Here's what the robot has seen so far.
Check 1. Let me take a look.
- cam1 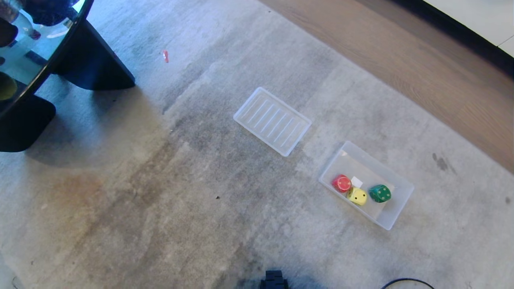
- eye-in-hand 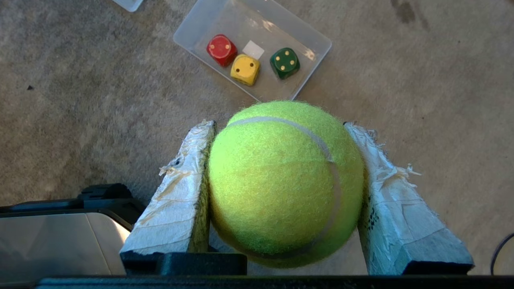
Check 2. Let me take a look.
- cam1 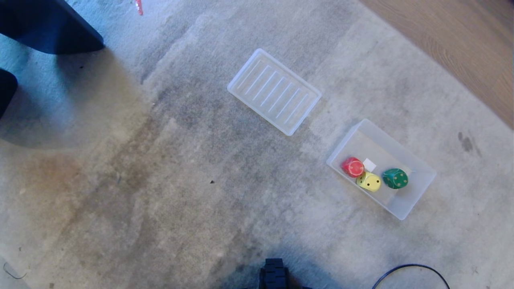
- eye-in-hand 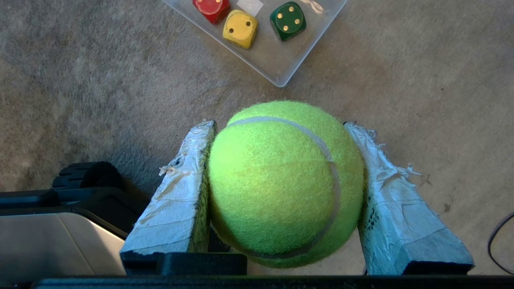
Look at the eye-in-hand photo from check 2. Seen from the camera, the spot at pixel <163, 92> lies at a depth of 51 centimetres.
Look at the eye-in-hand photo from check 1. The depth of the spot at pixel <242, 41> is 57 centimetres.
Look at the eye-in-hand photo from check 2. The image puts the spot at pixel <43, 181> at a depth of 55 centimetres.
